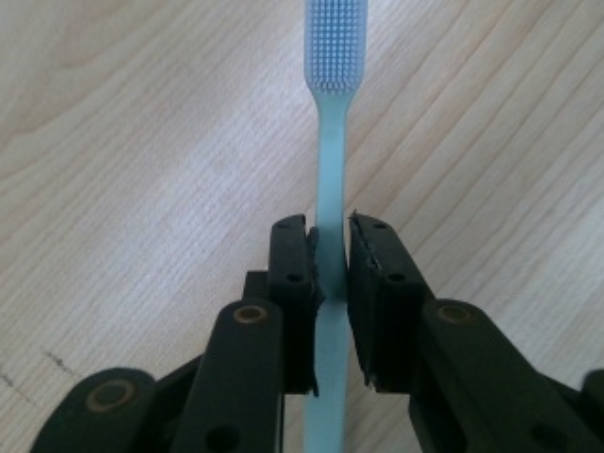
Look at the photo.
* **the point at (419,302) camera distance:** 7.8 cm
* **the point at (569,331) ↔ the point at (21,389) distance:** 20.7 cm
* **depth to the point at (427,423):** 7.1 cm
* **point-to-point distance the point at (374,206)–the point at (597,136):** 7.7 cm
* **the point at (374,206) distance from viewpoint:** 14.4 cm
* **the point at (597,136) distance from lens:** 13.9 cm
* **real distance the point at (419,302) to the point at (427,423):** 2.1 cm
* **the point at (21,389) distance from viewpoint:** 15.7 cm
